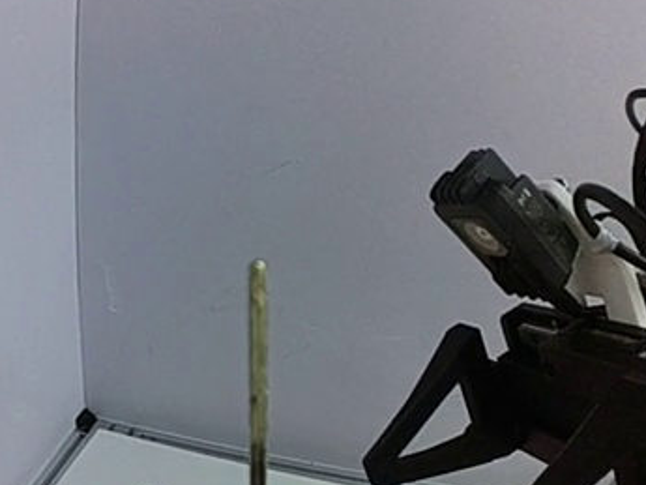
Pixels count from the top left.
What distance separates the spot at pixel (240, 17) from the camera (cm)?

The spot at pixel (240, 17) sits about 64.8 centimeters away.

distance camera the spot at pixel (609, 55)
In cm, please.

Maybe 61.2 centimeters.

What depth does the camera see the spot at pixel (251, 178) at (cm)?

70.5 centimeters or so.

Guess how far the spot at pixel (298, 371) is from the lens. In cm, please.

That's 77.3 centimeters.

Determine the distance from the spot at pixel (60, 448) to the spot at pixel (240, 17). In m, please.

Close to 0.581 meters.

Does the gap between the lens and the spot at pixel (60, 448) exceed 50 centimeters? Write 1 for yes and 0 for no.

1

